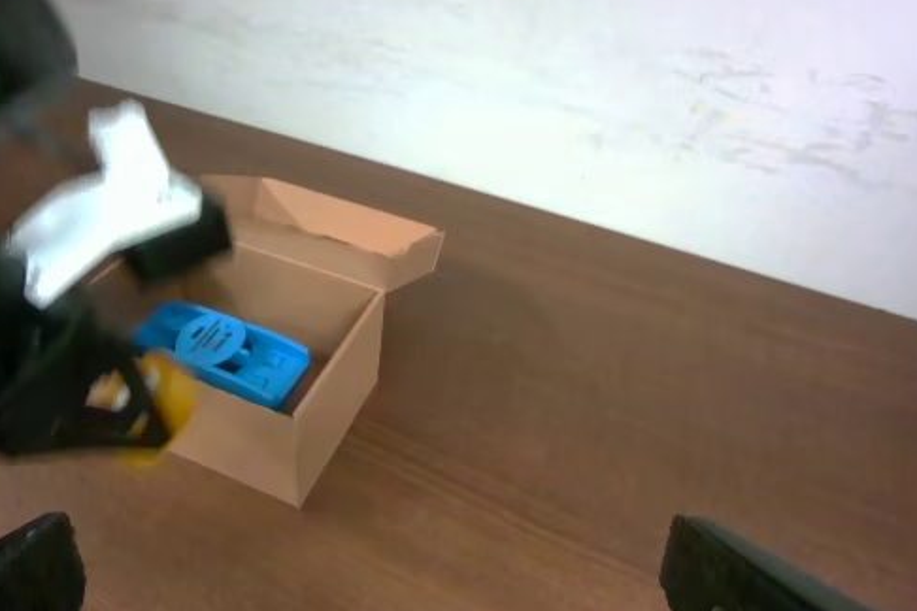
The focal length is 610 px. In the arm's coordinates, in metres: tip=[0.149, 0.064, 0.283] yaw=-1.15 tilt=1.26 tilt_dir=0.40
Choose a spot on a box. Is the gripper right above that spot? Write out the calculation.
Box: at (327, 253)
Spot straight below the gripper: below the image
Offset right in the image ≈ -0.032 m
Offset up in the image ≈ 0.370 m
Image right, in the arm's axes = (cos(yaw), sin(yaw)) = (cos(-1.15), sin(-1.15)) = (0.408, -0.913)
Image up, in the arm's axes = (-sin(yaw), cos(yaw)) = (0.913, 0.408)
Move = offset right · image right + offset up · image up = -0.032 · (0.408, -0.913) + 0.370 · (0.913, 0.408) = (0.325, 0.180) m
Goal = tip + move = (0.149, 0.064) + (0.325, 0.180) = (0.474, 0.244) m
Distance to move = √(0.325² + 0.180²) = 0.372 m
Lined up (within 0.02 m)? 0.372 ≥ 0.02, so no
